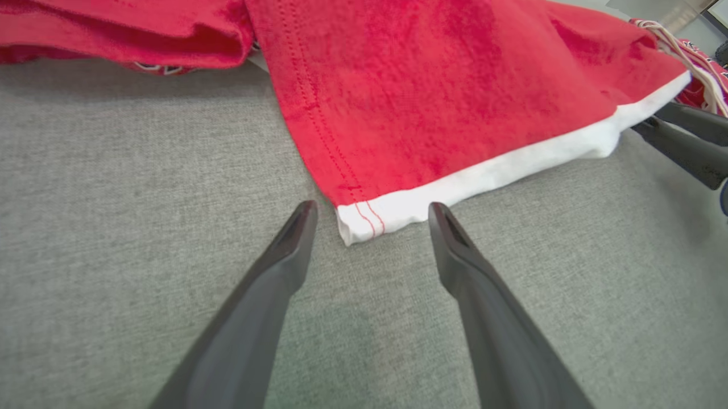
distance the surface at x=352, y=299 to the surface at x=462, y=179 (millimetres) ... 72
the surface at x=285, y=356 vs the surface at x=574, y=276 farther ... surface at x=574, y=276
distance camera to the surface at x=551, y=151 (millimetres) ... 122
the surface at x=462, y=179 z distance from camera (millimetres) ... 128
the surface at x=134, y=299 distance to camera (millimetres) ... 88
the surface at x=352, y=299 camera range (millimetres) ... 107
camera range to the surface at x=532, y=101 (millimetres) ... 122
